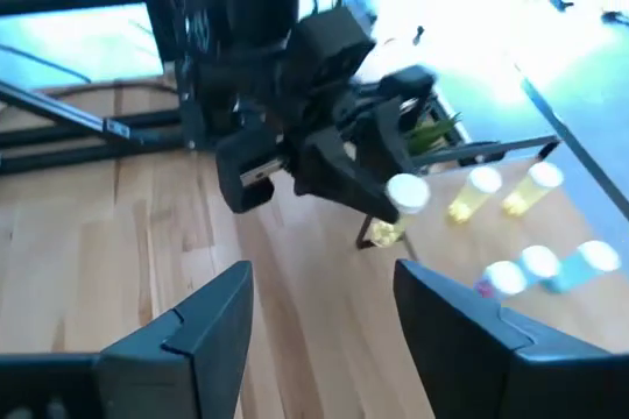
- side offset from the gripper to the yellow medicine bottle at pixel (x=407, y=187): right: 6.7 centimetres
- hand lateral shift for the round white cap at pixel (x=544, y=172): right: 21.9 centimetres
- TCP approach distance the round white cap at pixel (x=544, y=172): 24.0 centimetres
- fingertip plane to the yellow medicine bottle at pixel (x=407, y=187): 15.6 centimetres
